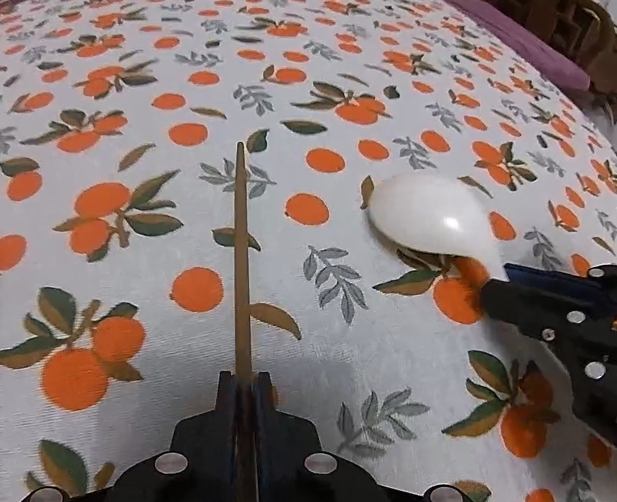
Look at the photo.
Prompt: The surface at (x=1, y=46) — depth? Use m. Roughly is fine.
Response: 0.28 m.

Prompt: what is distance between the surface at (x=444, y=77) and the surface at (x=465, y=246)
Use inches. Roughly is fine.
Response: 9 in.

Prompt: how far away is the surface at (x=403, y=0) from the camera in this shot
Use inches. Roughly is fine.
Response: 19 in.

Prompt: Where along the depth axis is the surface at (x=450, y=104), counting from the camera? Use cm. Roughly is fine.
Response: 30 cm.

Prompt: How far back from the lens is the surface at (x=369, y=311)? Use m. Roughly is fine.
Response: 0.17 m.

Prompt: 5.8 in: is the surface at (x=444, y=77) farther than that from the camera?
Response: Yes.

